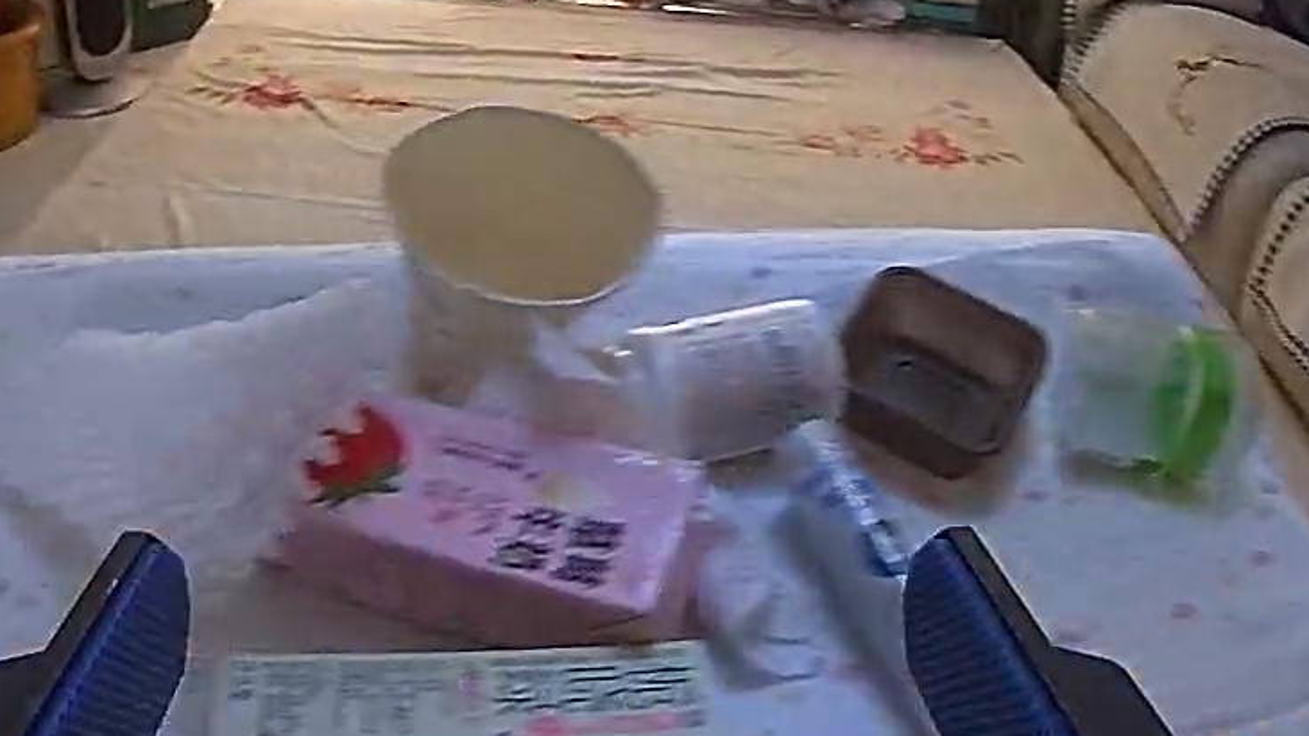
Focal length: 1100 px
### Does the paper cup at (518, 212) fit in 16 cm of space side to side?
yes

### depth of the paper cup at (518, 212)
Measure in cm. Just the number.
32.5

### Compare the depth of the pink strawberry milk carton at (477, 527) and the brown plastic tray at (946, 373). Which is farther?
brown plastic tray

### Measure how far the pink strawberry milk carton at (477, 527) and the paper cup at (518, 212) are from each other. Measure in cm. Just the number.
9.6

